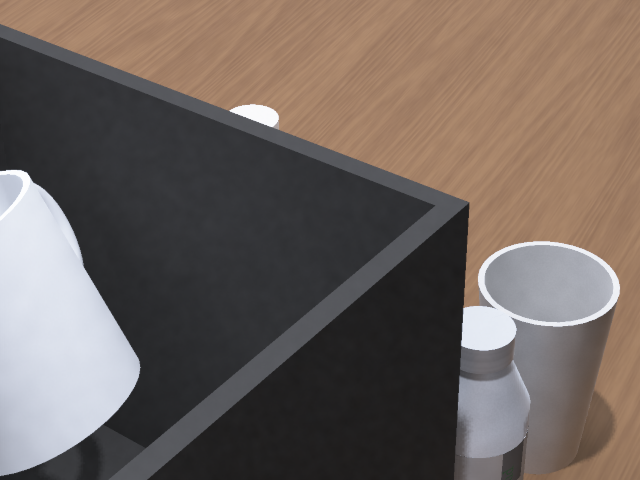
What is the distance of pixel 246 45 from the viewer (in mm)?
1099

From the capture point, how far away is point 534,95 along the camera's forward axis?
3.379ft

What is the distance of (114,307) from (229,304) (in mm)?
83

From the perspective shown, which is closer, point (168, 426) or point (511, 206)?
point (168, 426)

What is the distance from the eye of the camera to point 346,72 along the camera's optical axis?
106.2 centimetres

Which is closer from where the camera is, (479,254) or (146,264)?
(146,264)

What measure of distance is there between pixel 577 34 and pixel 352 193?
606mm

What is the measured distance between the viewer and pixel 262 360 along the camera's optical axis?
0.454 meters

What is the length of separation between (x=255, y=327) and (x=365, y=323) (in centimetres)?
14.4

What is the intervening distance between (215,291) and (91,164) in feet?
0.266

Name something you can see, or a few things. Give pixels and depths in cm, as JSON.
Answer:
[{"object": "cup", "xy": [553, 347], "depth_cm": 65.9}, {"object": "bottle", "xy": [490, 400], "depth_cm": 60.7}]

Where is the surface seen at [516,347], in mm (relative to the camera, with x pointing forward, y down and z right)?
(666, 50, 92)

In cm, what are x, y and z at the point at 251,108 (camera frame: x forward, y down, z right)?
(78.2, -7.2, -3.8)

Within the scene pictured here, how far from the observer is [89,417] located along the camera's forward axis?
55.5 cm

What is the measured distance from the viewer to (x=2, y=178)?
579 mm

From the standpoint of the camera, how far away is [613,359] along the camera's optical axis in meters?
0.790

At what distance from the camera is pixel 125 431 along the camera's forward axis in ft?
2.420

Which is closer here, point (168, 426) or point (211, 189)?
point (211, 189)
